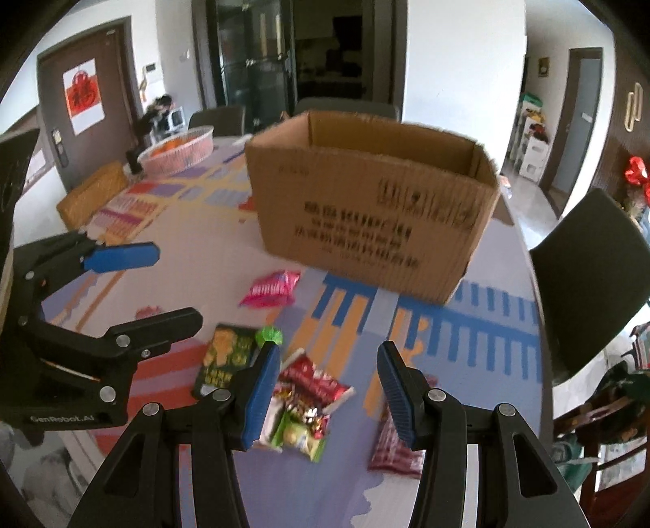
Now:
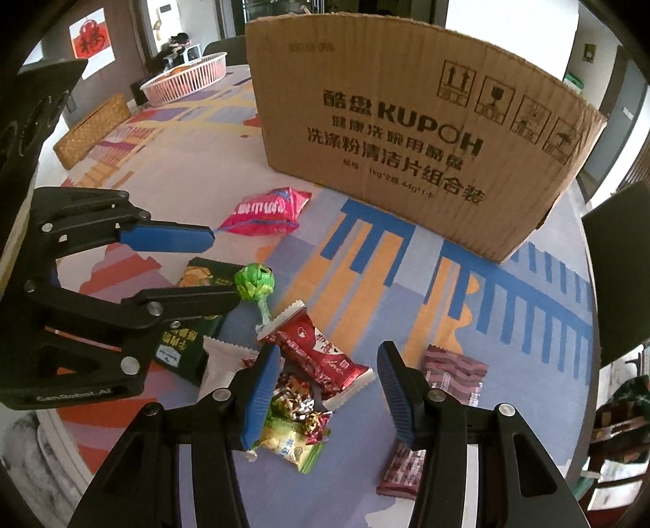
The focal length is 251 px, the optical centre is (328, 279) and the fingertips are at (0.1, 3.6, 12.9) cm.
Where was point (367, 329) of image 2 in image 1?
[347, 363]
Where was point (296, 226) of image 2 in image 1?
[293, 299]
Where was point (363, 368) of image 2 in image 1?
[346, 386]
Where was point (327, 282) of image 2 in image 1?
[318, 334]
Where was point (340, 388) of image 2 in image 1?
[332, 399]
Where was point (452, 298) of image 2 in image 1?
[407, 335]
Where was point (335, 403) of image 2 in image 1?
[331, 410]
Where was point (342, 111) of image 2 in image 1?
[318, 215]
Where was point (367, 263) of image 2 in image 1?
[344, 319]
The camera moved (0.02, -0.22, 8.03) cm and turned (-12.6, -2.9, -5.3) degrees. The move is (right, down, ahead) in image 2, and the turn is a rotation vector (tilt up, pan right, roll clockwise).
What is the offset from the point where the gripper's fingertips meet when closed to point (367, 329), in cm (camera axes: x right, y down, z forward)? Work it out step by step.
Same point in image 1: (347, 363)
Lens distortion: too large to triangulate
Depth ≈ 15.2 cm
Right of the camera = (x - centre x) * depth / focal length = (367 - 328) * 15.2 / 251 = 2.4 cm
Down from the camera = (y - centre y) * depth / focal length = (329 - 279) * 15.2 / 251 = 3.0 cm
From the fingertips = (right, down, depth) - fingertips = (2.4, 3.0, 15.2) - (0.1, 3.6, 12.9) = (2.3, -0.6, 2.3) cm
Between the fingers? no
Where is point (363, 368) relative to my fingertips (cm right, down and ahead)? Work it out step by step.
Same point in image 1: (346, 386)
Lens distortion: too large to triangulate
Depth ≈ 12.4 cm
Right of the camera ≈ 1.8 cm
Down from the camera ≈ 4.6 cm
From the fingertips = (right, down, depth) - fingertips = (1.8, 4.6, 12.4) - (0.1, 3.6, 12.9) = (1.7, 1.0, -0.5) cm
Between the fingers? yes
